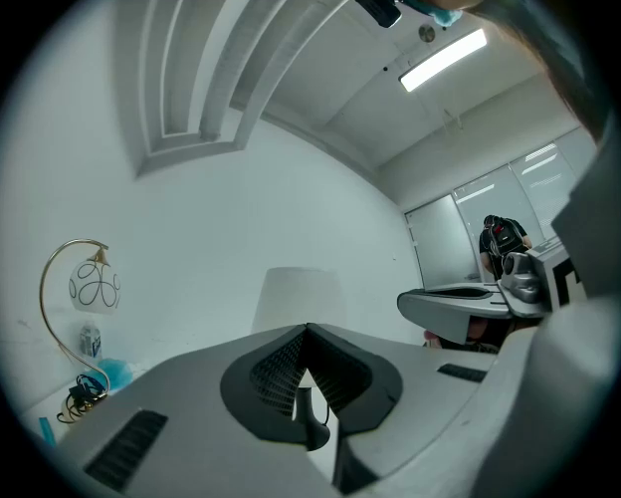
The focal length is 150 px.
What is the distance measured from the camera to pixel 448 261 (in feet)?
5.446

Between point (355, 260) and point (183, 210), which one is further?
point (355, 260)

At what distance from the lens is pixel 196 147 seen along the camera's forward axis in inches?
24.96

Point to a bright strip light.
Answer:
[443, 60]

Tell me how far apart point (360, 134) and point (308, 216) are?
1.838m

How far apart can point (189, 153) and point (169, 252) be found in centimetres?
56.1

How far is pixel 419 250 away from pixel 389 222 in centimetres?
78.6

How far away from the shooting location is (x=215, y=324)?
498 mm

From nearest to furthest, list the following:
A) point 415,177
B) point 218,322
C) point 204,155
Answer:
point 218,322, point 204,155, point 415,177

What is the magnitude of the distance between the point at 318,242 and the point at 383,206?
1.347 m

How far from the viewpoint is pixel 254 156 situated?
854 millimetres

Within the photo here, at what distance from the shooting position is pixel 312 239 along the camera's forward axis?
0.923 meters

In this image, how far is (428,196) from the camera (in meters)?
1.743

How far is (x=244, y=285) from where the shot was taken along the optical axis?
61.1 cm

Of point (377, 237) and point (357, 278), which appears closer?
point (357, 278)

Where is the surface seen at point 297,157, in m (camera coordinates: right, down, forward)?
(-0.107, -0.737, 1.104)

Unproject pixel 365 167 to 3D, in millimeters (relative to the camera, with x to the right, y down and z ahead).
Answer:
(911, -1337, 2226)

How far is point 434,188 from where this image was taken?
5.432ft
